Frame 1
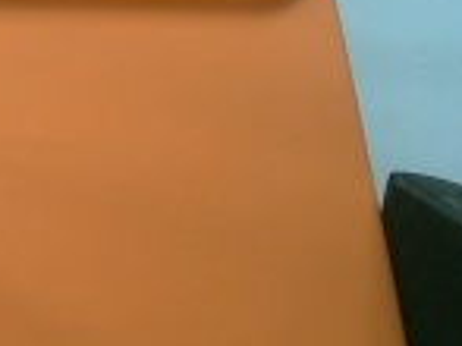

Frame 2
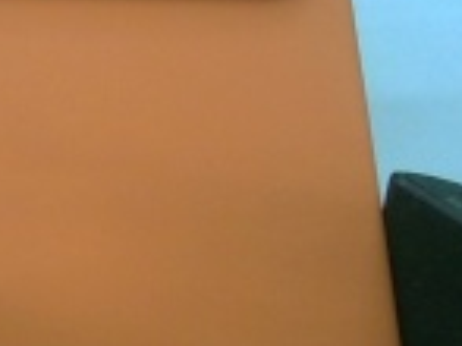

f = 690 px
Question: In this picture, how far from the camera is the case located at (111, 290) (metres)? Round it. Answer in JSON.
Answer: {"value_m": 0.08}

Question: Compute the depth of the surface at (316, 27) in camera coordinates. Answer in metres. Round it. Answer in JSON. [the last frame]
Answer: {"value_m": 0.10}

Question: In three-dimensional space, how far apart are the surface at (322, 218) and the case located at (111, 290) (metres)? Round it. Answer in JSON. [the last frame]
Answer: {"value_m": 0.03}

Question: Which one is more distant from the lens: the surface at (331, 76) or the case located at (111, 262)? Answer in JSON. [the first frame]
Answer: {"value": "surface at (331, 76)"}

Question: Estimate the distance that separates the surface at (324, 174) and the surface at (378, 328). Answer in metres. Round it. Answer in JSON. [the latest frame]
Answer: {"value_m": 0.02}

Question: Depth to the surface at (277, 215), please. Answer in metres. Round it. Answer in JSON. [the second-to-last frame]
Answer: {"value_m": 0.09}

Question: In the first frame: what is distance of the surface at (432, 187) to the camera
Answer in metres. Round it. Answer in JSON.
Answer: {"value_m": 0.09}

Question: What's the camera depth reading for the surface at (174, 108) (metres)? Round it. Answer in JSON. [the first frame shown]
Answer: {"value_m": 0.09}

